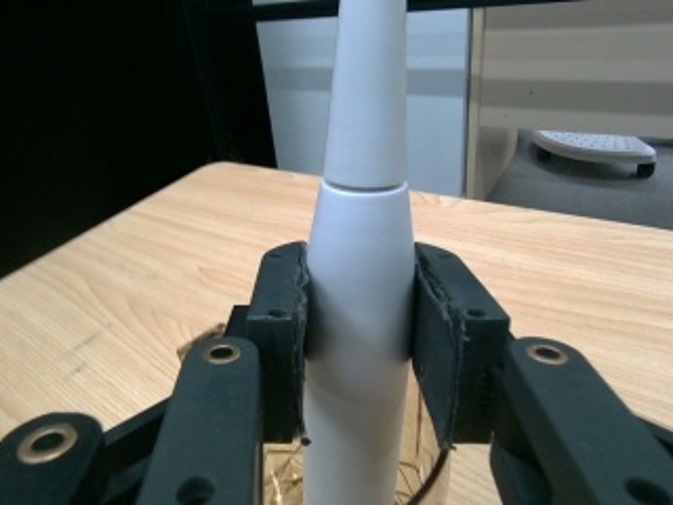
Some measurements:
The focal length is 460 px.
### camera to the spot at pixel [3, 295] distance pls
~0.364 metres

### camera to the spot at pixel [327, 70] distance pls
~1.412 metres

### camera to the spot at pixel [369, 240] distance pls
~0.088 metres

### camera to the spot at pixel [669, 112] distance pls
~1.058 metres

